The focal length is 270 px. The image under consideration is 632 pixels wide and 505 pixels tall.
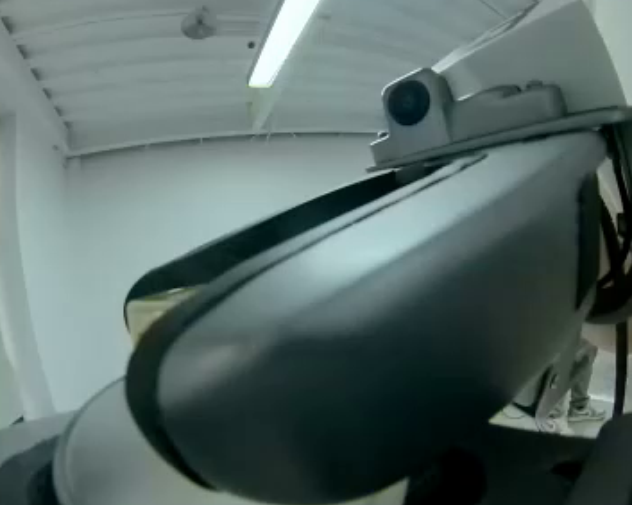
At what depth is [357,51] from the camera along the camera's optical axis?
88.70 inches

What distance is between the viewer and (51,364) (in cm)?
104.9

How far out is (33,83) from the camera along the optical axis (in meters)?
1.052

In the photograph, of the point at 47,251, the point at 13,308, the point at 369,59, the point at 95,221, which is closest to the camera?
the point at 13,308

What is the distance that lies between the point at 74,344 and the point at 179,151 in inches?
85.29

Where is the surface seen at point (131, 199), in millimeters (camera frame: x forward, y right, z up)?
(2223, -1774, 561)

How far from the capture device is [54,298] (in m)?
1.313

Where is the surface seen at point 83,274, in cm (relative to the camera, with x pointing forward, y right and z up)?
(190.1, -214.2, -18.9)

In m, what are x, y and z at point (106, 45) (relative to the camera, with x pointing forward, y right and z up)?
(1.228, -1.296, 1.481)

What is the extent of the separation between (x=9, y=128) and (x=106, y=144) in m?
1.116

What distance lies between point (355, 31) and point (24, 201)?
9.207 feet

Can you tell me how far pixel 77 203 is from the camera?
194.0 centimetres

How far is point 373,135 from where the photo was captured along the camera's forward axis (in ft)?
12.794

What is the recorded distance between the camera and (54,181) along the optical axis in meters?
1.588

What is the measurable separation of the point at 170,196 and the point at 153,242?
51.9 centimetres

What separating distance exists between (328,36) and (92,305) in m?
3.190

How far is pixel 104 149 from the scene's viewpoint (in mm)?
2042

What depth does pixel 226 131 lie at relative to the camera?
8.775ft

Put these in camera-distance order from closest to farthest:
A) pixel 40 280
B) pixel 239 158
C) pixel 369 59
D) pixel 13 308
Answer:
pixel 13 308
pixel 40 280
pixel 369 59
pixel 239 158

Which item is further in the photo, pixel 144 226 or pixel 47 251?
pixel 144 226

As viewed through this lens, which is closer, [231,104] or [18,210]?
[18,210]

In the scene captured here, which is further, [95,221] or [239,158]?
[239,158]

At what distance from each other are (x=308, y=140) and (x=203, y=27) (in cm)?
223.8
